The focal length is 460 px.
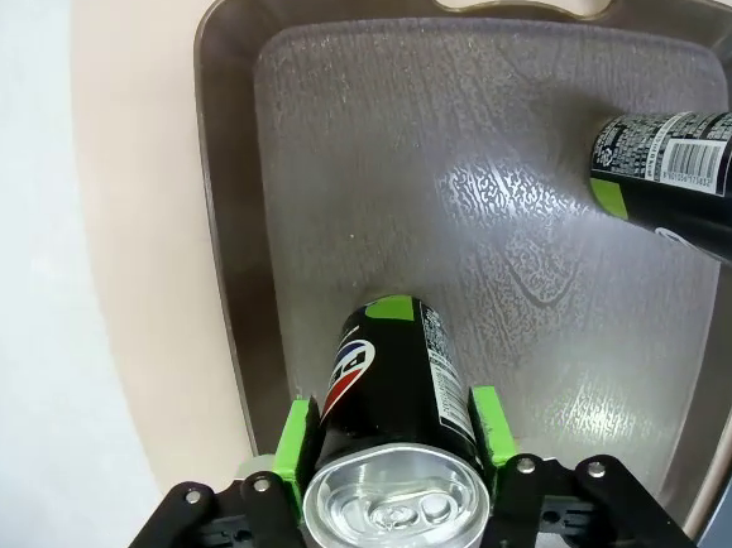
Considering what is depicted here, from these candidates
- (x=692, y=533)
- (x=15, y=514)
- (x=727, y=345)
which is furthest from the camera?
(x=15, y=514)

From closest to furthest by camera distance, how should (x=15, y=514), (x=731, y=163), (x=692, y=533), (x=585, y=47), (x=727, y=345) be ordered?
1. (x=731, y=163)
2. (x=585, y=47)
3. (x=727, y=345)
4. (x=692, y=533)
5. (x=15, y=514)

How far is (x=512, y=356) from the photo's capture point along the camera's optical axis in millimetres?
229

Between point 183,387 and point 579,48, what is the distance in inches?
10.92

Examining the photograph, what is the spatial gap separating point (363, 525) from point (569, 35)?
216mm

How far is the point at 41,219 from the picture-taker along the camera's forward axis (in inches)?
8.82

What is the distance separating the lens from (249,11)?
17.3 centimetres

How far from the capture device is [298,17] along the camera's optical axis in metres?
0.182

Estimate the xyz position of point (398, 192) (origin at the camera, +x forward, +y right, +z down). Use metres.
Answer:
(0.208, 0.015, -0.037)

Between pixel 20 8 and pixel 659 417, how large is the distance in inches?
18.65

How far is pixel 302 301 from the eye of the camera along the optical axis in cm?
22.6

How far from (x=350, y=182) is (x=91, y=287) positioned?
16.2 cm

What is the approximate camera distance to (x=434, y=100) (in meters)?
0.195

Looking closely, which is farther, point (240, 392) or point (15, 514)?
point (15, 514)

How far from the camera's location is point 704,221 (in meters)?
0.110

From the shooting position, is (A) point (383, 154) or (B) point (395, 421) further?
(A) point (383, 154)

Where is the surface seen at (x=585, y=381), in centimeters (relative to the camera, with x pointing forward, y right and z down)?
(23.2, 12.3, 6.0)

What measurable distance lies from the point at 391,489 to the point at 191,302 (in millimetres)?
159

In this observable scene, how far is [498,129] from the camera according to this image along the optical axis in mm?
196

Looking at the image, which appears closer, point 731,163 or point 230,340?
point 731,163

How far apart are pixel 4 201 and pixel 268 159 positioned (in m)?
0.183

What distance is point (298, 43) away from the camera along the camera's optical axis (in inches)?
7.47

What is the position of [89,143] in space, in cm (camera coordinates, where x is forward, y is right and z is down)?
(20.8, -14.9, -7.0)
